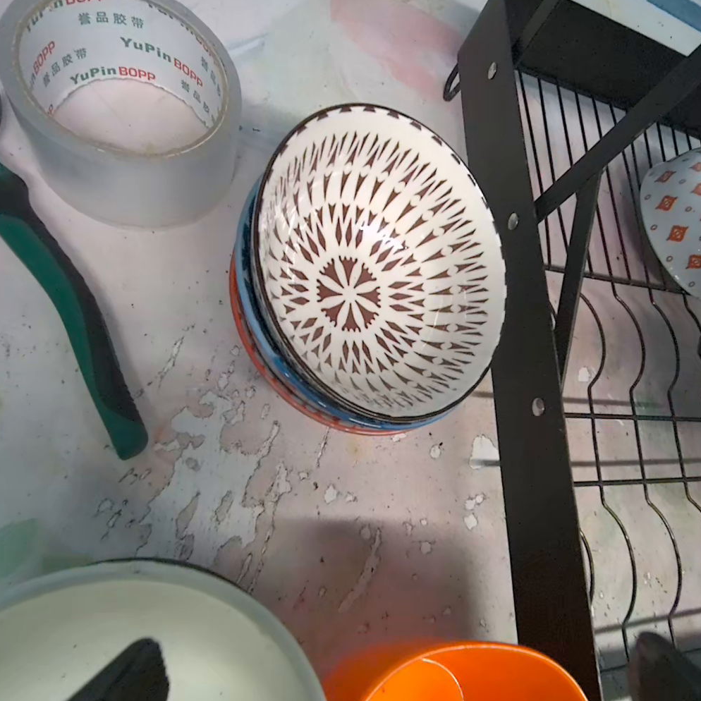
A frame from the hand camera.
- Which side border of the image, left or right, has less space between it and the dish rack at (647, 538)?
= right
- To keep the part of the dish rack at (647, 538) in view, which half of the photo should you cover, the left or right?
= left
